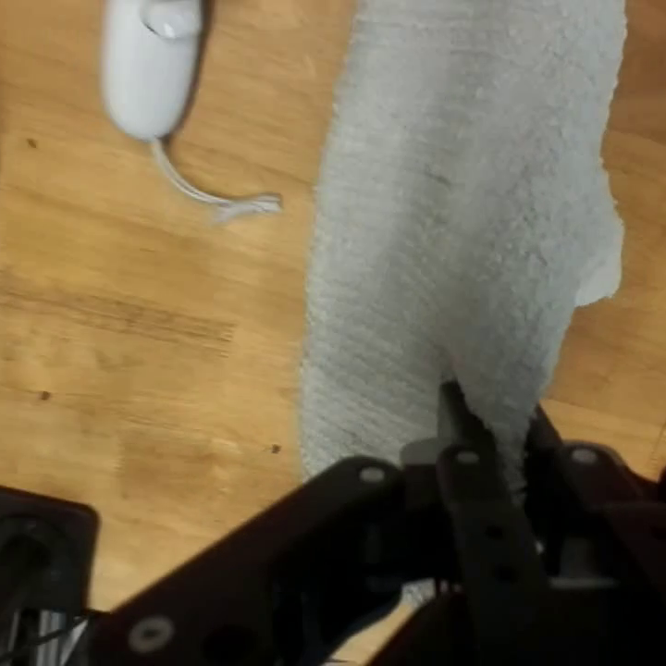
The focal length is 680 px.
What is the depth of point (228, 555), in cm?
9.9
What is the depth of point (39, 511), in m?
0.43
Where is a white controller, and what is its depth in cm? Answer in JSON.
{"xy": [154, 26], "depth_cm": 30.2}
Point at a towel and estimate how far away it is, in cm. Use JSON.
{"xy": [466, 234], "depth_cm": 16.3}
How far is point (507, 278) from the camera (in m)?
0.16
